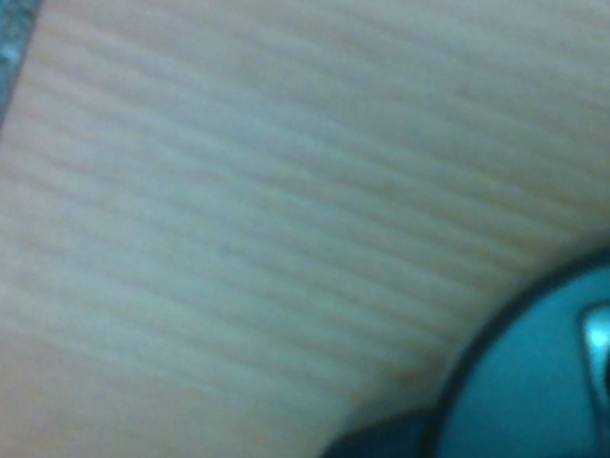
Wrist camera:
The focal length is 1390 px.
Find the distance between pixel (215, 452) and the camera. Tell me briefly.

Pixel (215, 452) has a depth from the camera of 150 millimetres.

what depth is pixel (530, 298) at
Tell me briefly.

The depth at pixel (530, 298) is 109 millimetres.

Distance of pixel (592, 21) from the lens? Use a full sentence.

The estimated depth of pixel (592, 21) from the camera is 149 millimetres.

How far off is pixel (403, 146) from whoever took this picture? Tell me briefly.

The camera is separated from pixel (403, 146) by 150 millimetres.

Given 80 millimetres, is pixel (3, 436) nearer the camera than that?

no

I'd like the distance from the camera to pixel (374, 344). Use a full sentence.

From where the picture was taken, pixel (374, 344) is about 150 millimetres away.

how far away is pixel (247, 447) from the camera in this shot
Tell me briefly.

Measured from the camera, pixel (247, 447) is 150 millimetres away.

distance from pixel (247, 447) to pixel (374, 344)? Use a full sentence.

The vector from pixel (247, 447) to pixel (374, 344) has a length of 17 millimetres.

